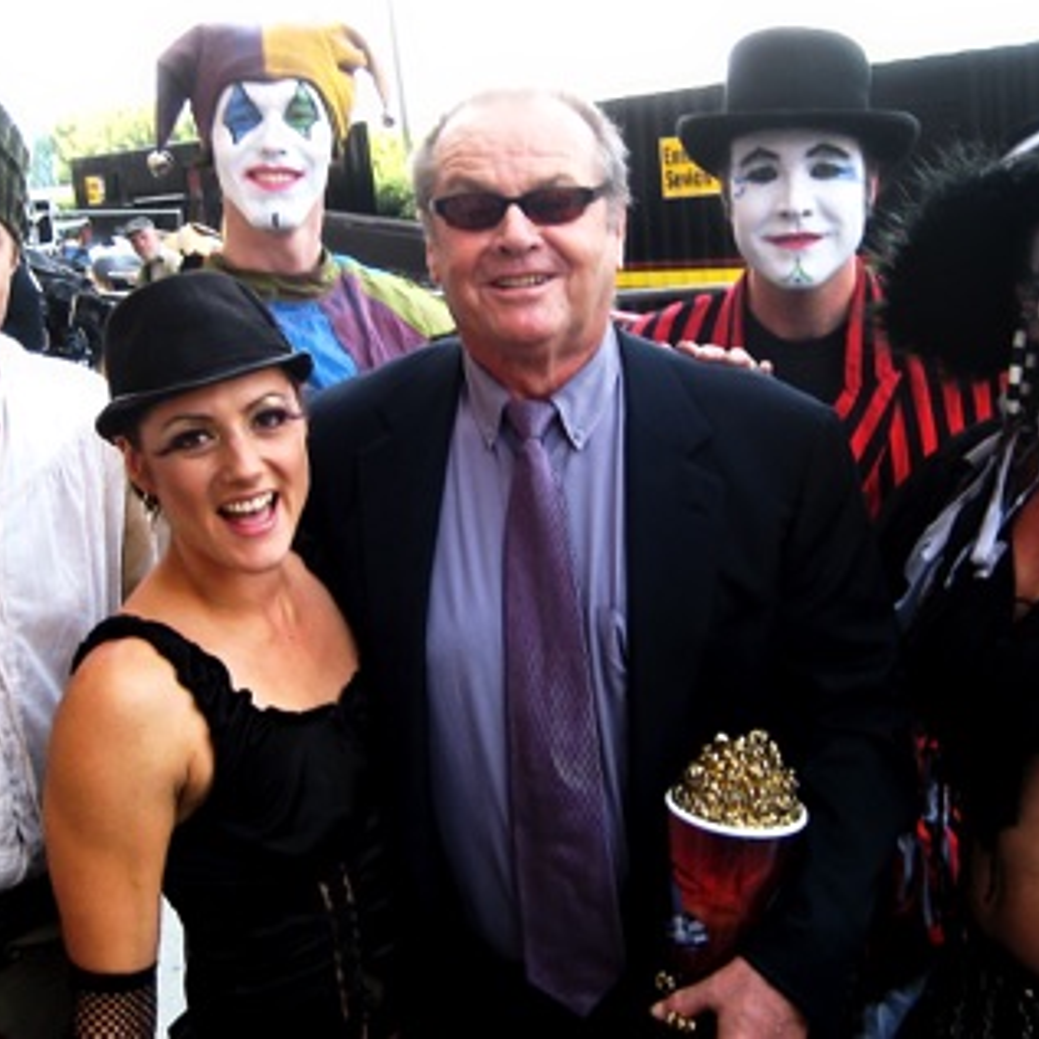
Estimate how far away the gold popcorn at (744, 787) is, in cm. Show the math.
Endpoints: (666, 801), (803, 801)
Physical size: about 18.4 cm
Size in the image = 803 - 666 = 137 px
Focal length: about 1230 px
Depth = focal length * physical size / size in the image = 1230 * 18.4 / 137 = 165.2 cm
